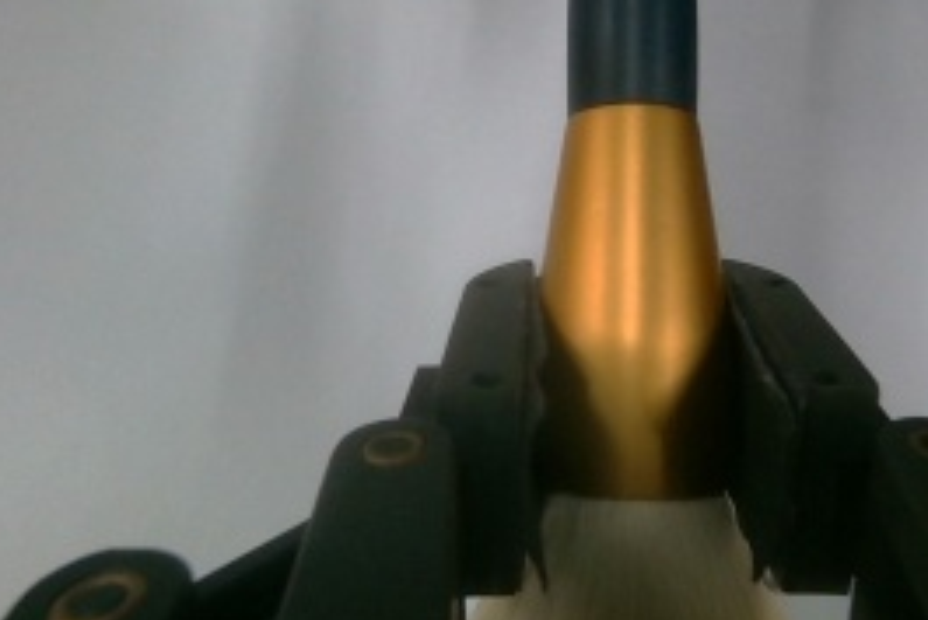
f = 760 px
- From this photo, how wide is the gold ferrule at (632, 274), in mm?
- 19 mm
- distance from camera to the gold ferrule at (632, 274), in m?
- 0.077 m
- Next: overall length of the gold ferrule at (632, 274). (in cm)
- 3.9 cm
